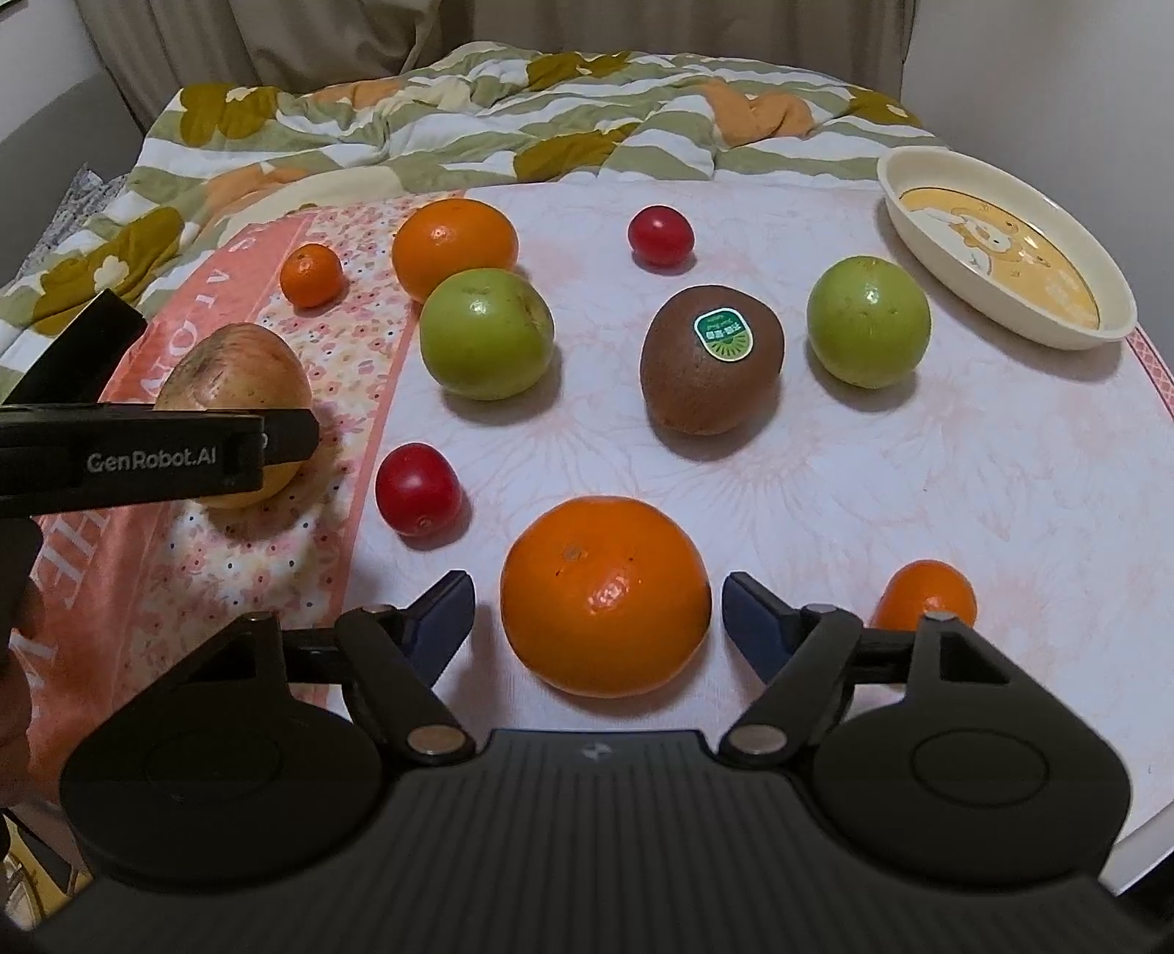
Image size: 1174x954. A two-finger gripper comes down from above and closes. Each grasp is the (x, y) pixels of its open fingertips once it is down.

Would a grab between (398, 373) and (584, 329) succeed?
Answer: Yes

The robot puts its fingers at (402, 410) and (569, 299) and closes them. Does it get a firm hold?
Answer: Yes

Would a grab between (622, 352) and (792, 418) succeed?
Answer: Yes

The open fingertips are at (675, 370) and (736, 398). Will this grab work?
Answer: No

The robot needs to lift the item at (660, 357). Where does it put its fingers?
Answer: [[614, 368], [802, 402]]

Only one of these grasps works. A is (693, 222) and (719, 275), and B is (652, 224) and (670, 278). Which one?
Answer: B

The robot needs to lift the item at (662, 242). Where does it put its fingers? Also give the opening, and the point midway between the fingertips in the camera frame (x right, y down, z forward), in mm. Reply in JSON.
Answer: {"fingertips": [[619, 230], [704, 272]], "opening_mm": 55, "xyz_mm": [33, -103, 265]}

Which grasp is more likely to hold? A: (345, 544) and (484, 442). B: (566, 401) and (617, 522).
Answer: A

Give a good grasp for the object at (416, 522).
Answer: [[362, 540], [482, 465]]

